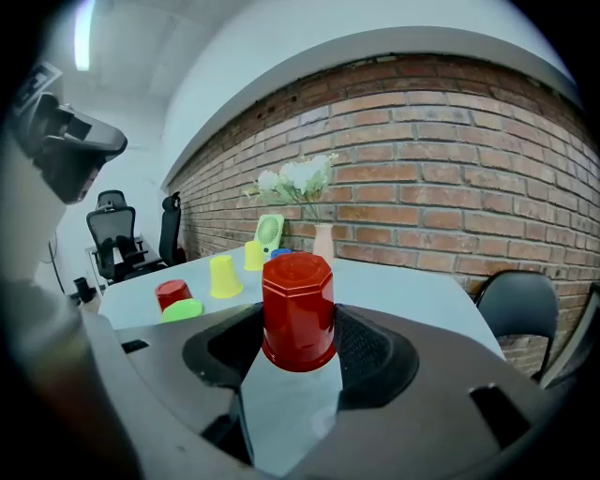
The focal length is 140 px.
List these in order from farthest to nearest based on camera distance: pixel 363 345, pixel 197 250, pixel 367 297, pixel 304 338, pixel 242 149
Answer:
pixel 197 250
pixel 242 149
pixel 367 297
pixel 304 338
pixel 363 345

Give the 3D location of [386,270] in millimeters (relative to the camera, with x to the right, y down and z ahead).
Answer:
(239, 89, 349)

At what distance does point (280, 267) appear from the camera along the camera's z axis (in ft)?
0.30

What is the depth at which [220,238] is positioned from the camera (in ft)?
2.84

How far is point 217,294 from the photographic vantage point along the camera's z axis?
26.1 cm

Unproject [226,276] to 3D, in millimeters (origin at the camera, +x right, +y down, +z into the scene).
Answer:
(-148, 77, 265)

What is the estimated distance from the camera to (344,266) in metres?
0.39

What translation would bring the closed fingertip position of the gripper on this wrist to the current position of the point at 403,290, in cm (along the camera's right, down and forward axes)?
(23.2, 6.0, 15.0)

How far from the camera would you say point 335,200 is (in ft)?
1.41

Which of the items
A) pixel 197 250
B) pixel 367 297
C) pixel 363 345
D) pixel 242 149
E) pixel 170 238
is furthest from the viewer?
pixel 197 250

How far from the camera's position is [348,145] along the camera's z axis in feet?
1.22

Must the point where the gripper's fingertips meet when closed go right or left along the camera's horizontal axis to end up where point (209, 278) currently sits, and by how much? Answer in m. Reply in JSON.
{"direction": "left", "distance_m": 0.235}

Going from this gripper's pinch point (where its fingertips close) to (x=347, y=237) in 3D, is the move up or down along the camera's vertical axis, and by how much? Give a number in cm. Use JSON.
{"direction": "up", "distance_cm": 5.5}

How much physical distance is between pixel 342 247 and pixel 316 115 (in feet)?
1.52

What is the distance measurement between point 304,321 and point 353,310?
31 mm

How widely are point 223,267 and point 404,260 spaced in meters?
0.46

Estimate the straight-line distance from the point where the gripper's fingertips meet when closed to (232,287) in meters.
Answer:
0.22

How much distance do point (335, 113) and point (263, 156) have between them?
0.33 meters

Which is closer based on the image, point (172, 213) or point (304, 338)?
point (304, 338)

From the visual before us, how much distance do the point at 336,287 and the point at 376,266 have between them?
0.17m

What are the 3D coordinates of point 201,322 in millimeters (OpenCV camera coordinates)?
(-47, 40, 54)

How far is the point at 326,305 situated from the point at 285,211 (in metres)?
0.48

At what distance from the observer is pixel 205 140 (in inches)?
29.49

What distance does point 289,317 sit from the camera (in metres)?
0.08

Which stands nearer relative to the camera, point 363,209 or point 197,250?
point 363,209

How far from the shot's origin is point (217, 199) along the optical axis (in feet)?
2.68

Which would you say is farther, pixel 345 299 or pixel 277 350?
pixel 345 299
